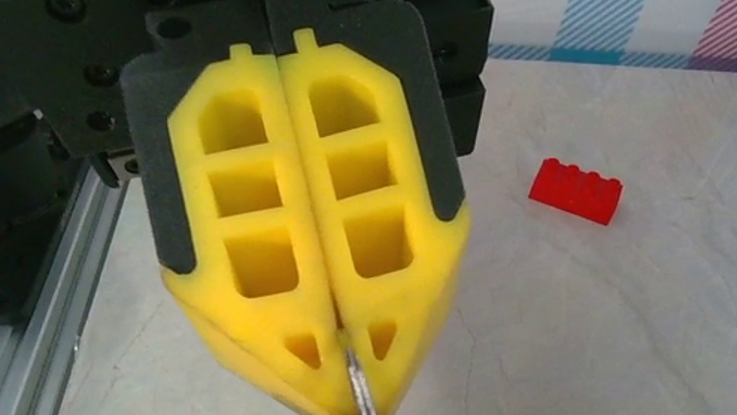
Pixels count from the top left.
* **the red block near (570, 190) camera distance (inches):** 17.4
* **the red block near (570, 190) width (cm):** 3.2
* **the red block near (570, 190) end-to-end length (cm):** 6.2
